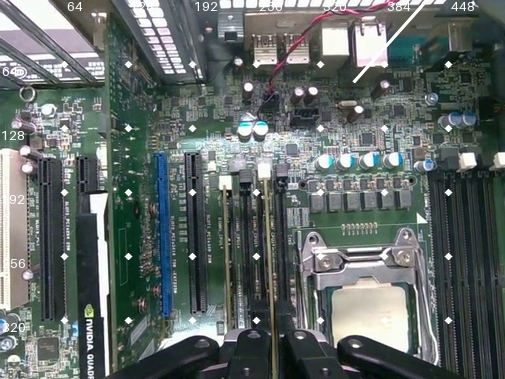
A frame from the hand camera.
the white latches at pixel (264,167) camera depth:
16.7 centimetres
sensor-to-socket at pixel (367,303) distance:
17.6 centimetres
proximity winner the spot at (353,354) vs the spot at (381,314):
the spot at (353,354)
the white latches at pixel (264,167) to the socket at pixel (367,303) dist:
9.6 centimetres
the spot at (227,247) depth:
17.2 centimetres
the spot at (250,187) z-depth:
17.0 centimetres
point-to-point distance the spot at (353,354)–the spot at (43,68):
19.5 centimetres
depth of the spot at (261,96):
18.6 centimetres
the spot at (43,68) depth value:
16.2 centimetres
